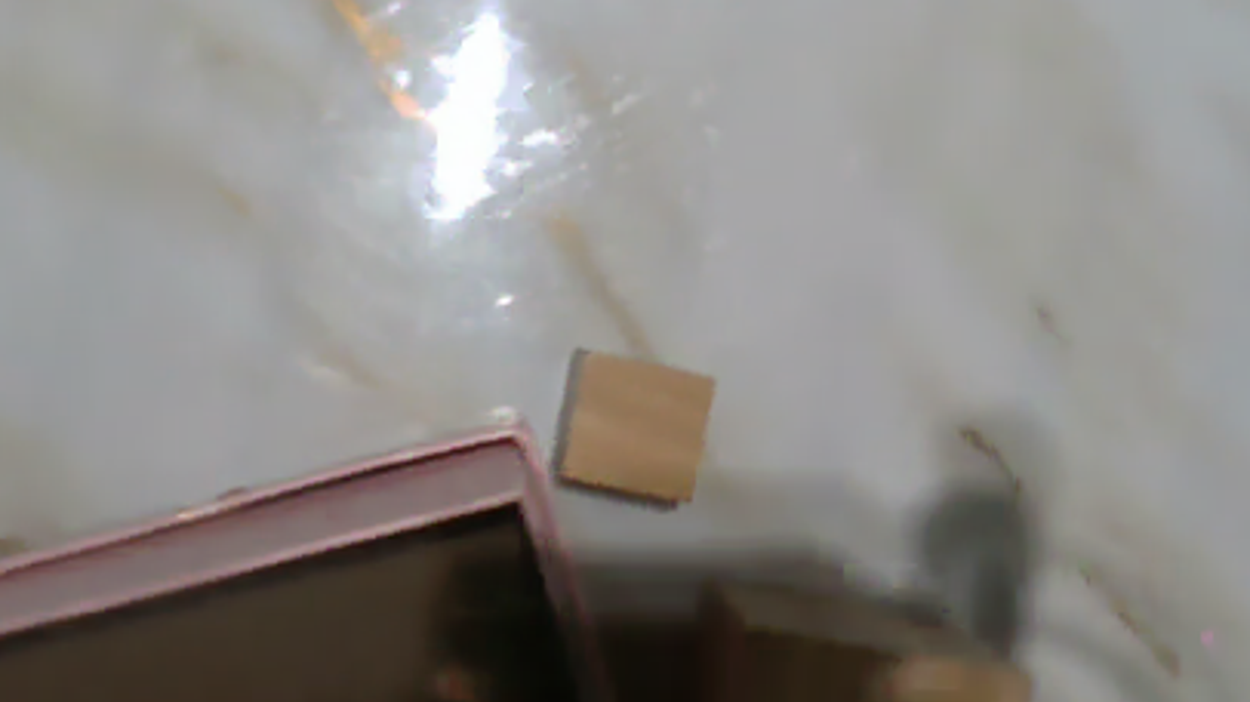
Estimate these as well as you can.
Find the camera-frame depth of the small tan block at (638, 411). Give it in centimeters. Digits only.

30.8

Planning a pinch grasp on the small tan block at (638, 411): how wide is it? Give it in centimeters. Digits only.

3.1

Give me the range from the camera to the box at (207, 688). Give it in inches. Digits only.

13.3

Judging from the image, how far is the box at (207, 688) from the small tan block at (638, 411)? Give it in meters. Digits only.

0.124

